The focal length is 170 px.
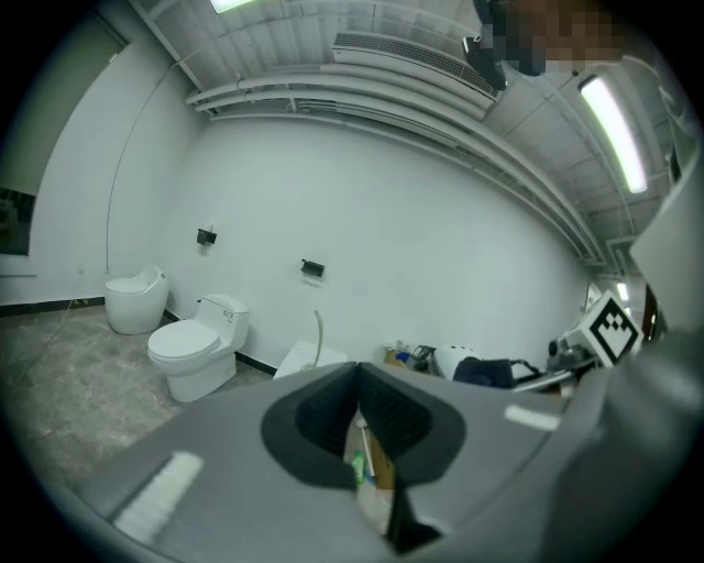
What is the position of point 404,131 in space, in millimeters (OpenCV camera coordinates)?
(495, -1528, 1304)

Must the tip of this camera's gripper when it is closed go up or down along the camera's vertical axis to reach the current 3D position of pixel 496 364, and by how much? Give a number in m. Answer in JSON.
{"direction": "down", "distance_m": 0.032}

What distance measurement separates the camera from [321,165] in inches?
52.62

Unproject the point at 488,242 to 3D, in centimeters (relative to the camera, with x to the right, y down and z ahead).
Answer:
(133.3, -39.1, 137.1)

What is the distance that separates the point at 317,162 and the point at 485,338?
7.818ft

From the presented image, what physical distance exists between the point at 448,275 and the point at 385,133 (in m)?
1.498

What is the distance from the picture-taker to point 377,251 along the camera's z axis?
135.6 cm

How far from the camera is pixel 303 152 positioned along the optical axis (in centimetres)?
133.0

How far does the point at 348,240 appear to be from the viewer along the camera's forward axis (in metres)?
1.353

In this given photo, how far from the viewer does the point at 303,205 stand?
134.3 centimetres

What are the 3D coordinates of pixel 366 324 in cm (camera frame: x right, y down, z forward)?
(9.7, 36.7, 136.4)

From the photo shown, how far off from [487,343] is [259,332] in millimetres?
2251

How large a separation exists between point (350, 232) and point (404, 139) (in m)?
1.114

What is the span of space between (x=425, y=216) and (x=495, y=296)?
107.8 centimetres

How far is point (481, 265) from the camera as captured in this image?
4.486ft

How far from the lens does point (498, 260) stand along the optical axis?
1374 millimetres

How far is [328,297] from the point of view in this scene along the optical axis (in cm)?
136.1

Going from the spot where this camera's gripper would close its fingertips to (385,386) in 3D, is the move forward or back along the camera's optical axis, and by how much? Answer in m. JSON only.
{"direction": "back", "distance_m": 0.039}

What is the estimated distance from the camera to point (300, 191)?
1339 millimetres

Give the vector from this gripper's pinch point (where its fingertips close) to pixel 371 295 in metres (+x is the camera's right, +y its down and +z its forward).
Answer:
(0.124, 0.061, 1.251)

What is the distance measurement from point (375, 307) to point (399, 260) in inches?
17.57

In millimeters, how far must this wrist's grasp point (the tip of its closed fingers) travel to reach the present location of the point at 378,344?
1365
